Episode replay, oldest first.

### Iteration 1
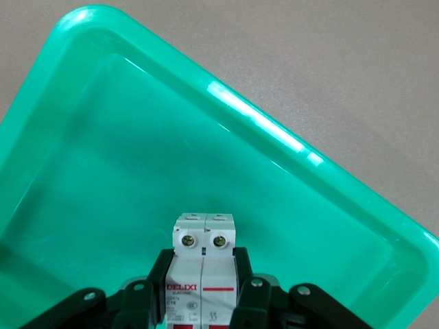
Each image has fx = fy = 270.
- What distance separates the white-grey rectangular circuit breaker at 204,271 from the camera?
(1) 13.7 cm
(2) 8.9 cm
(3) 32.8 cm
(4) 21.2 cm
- (1)
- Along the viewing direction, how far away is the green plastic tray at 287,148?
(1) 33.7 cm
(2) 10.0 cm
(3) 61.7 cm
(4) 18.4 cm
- (4)

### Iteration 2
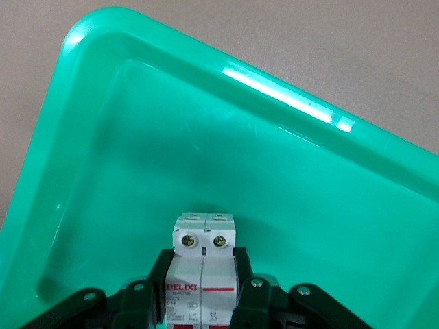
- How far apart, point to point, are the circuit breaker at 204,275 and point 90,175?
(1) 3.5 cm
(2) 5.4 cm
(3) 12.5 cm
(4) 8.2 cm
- (3)
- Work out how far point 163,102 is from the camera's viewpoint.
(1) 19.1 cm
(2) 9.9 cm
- (1)
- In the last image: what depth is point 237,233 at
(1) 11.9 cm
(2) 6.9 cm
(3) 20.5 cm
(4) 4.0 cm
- (3)
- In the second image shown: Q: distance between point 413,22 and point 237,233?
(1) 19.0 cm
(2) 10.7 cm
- (1)
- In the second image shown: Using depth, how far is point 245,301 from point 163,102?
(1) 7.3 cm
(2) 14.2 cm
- (2)
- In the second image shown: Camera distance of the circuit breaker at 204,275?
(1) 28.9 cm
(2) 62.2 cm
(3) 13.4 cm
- (3)
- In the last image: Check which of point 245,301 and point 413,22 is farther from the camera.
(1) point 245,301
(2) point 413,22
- (2)
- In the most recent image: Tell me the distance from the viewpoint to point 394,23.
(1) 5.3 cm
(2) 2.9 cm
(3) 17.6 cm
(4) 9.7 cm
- (3)
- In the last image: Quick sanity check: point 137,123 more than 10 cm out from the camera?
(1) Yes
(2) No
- (1)
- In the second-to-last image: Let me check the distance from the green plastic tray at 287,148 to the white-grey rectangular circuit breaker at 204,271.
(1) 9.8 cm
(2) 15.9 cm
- (1)
